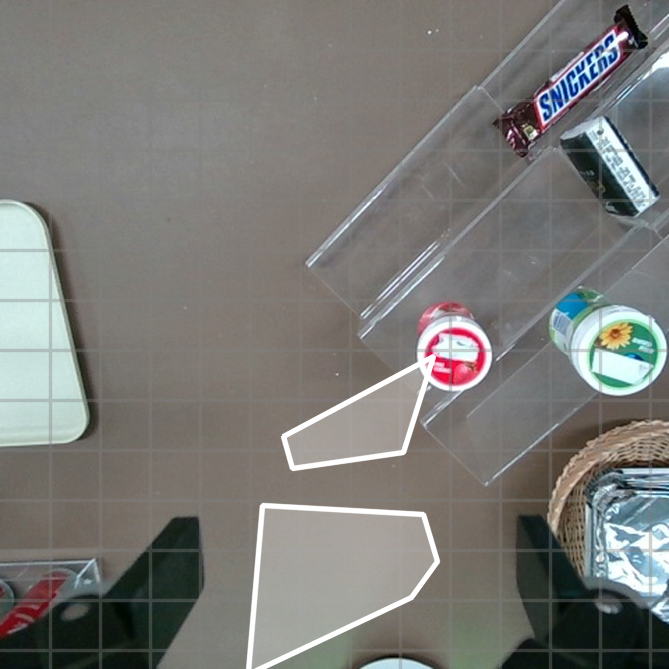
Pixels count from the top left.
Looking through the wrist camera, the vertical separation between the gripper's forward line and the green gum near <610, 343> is 26 mm up.
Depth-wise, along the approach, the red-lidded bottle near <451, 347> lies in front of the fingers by 241 mm.
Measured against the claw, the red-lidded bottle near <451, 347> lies right.
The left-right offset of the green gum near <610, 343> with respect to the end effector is 139 mm to the right.
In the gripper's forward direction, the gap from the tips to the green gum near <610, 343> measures 176 mm.
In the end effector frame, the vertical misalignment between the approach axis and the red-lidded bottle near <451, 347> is 14 mm up.
